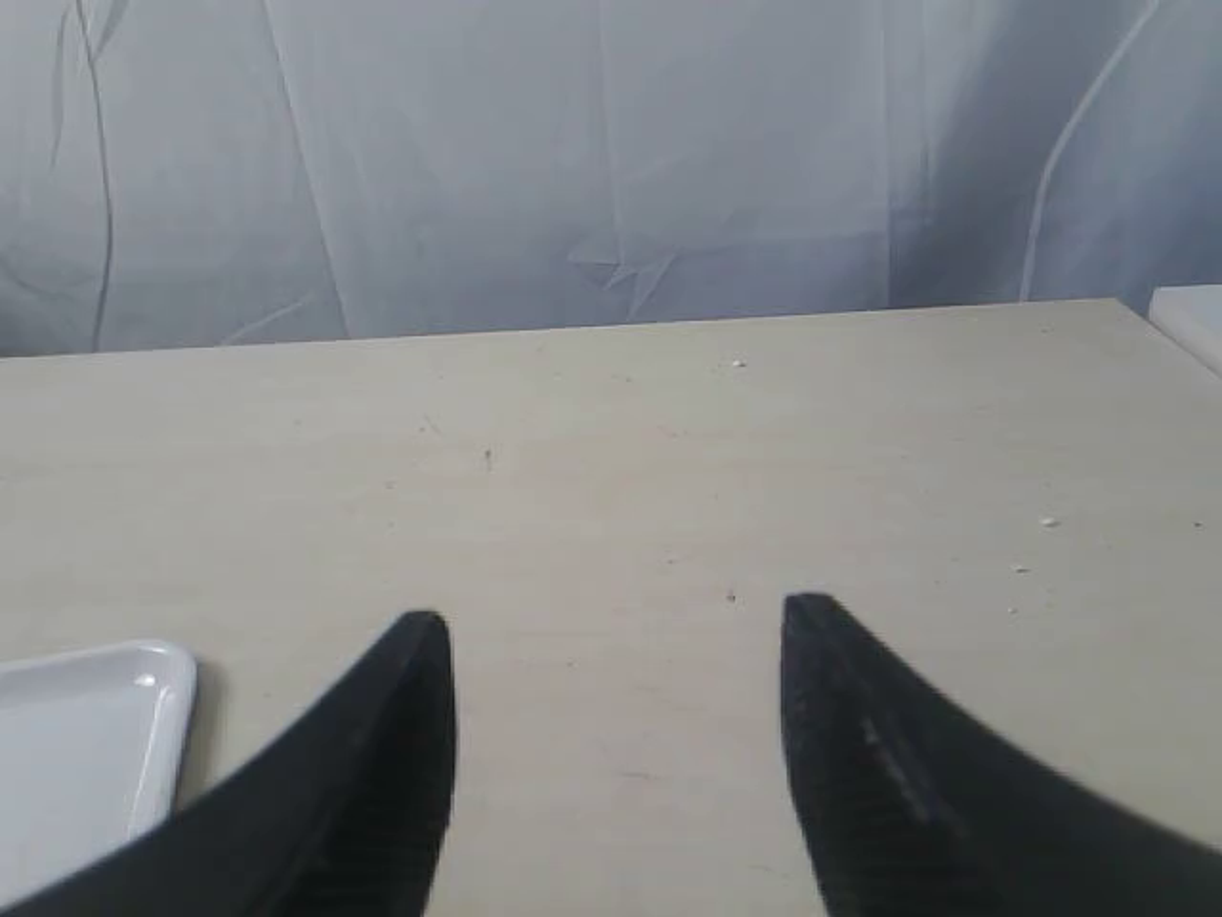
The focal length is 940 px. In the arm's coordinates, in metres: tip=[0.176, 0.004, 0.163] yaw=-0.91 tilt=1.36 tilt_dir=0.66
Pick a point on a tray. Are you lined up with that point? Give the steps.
Tray: pixel (77, 747)
Where the gripper would land if lowered straight down: below the image
Gap right in the image ≈ -0.204 m
Gap up in the image ≈ 0.156 m
Image right, in the arm's axes = (cos(yaw), sin(yaw)) = (cos(-0.91), sin(-0.91)) = (0.614, -0.790)
Image up, in the arm's axes = (-sin(yaw), cos(yaw)) = (0.790, 0.614)
Move = gap right × image right + gap up × image up = -0.204 × (0.614, -0.790) + 0.156 × (0.790, 0.614) = (-0.002, 0.257) m
Goal = tip + move = (0.176, 0.004) + (-0.002, 0.257) = (0.174, 0.261) m
Length of the move = √((-0.002)² + 0.257²) = 0.257 m
Lined up (within 0.02 m)? 0.257 ≥ 0.02, so no
